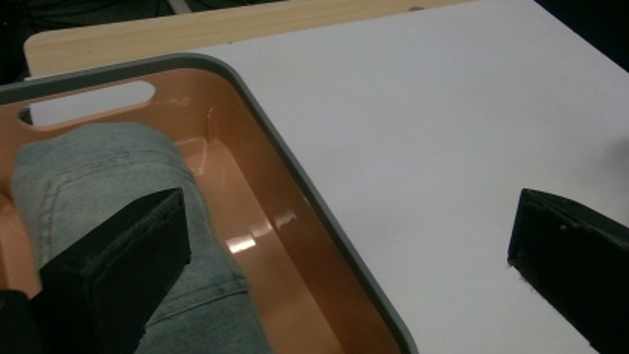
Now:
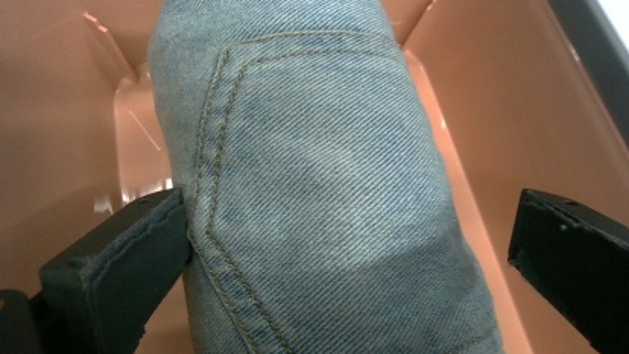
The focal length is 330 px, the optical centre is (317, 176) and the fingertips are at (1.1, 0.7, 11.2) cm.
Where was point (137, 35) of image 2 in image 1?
[5, 180]
